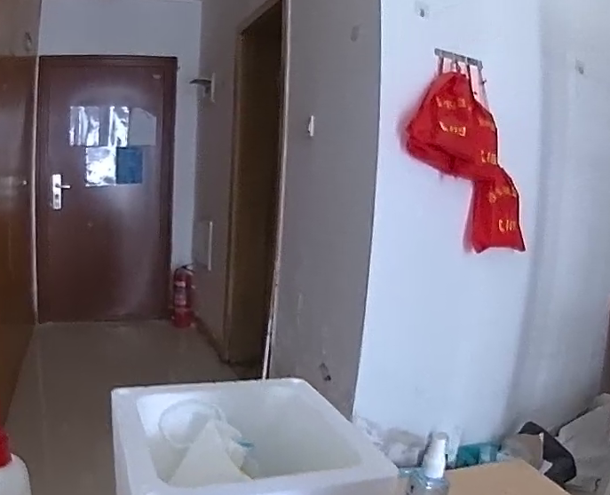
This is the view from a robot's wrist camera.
What's the depth of the spot at pixel x=490, y=13 in this frame?
Options: 5.56 m | 3.81 m | 1.79 m | 2.61 m
Answer:
1.79 m
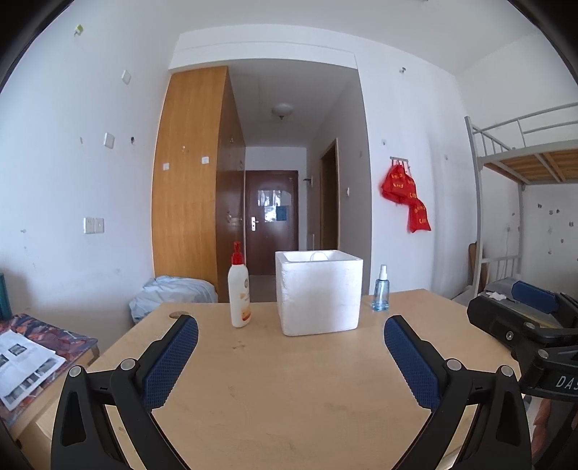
What's the depth of the spot at pixel x=244, y=122 in this frame?
Options: 5.79 m | 2.88 m | 11.64 m
Answer:
2.88 m
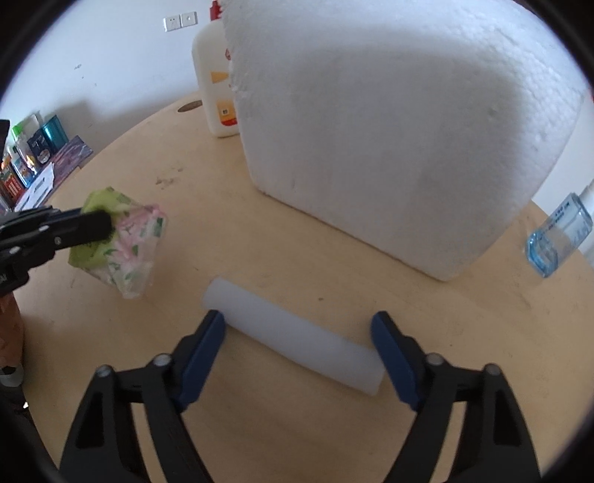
What's the depth of the spot at pixel x=208, y=435 in this frame?
Options: 0.08 m | 0.16 m
Answer:
0.08 m
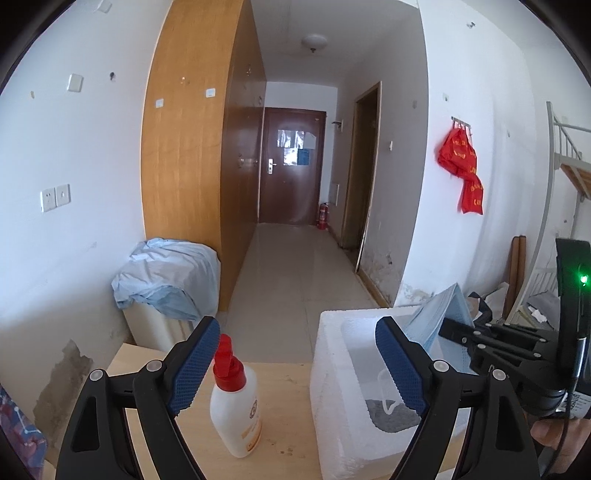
What's the depth of the spot at pixel x=242, y=89 in this frame?
Options: 0.90 m | 1.45 m
Answer:
1.45 m
